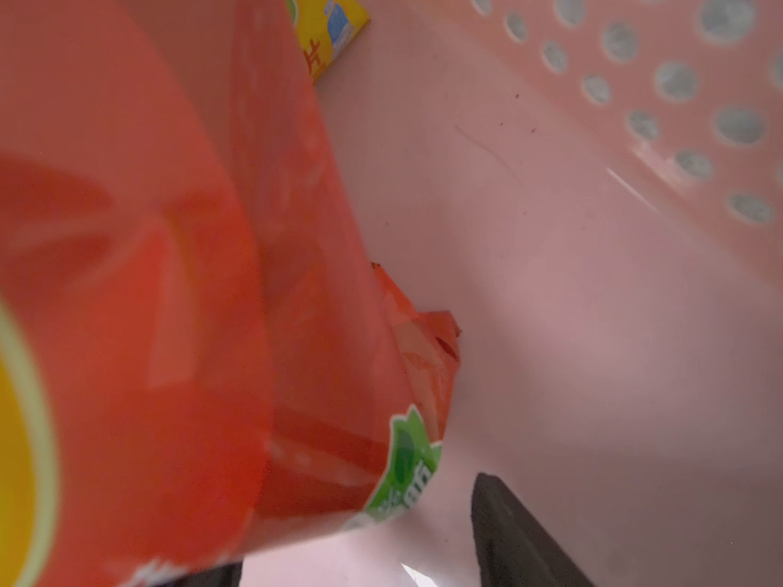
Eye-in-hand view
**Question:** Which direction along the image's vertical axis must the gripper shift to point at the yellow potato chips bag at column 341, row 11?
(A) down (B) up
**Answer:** B

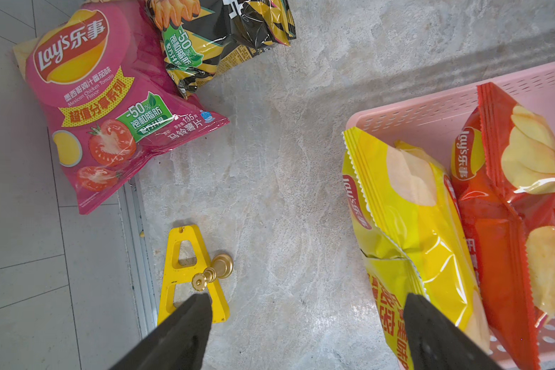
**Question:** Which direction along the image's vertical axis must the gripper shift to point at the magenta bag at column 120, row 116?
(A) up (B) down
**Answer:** A

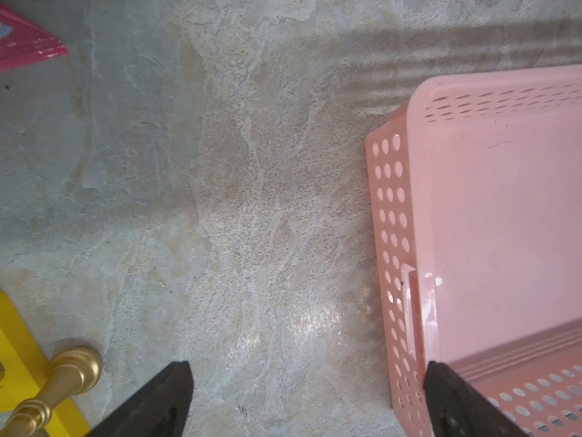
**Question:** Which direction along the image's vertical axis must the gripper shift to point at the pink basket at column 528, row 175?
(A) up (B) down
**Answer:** A

